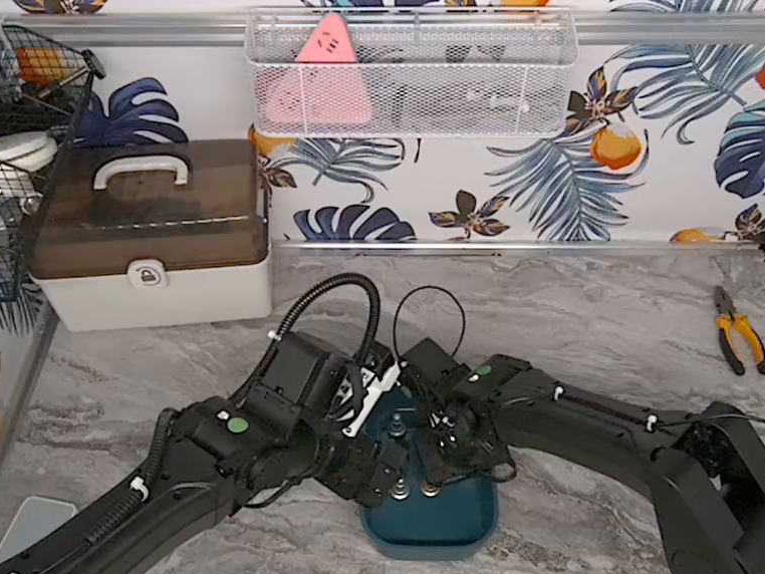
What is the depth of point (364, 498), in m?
0.730
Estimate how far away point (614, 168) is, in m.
1.157
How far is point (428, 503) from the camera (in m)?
0.943
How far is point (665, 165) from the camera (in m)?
1.148
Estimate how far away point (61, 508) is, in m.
0.940
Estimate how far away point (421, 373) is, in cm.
77.5
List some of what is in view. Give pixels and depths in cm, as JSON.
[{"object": "orange black pliers", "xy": [731, 324], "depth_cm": 113.5}, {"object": "white storage case brown lid", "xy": [145, 233], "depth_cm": 104.1}, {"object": "pink triangle card", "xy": [326, 71], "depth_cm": 94.2}]
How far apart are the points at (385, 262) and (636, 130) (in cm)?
43.1
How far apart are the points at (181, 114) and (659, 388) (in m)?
0.794
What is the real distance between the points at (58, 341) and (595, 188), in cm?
86.7
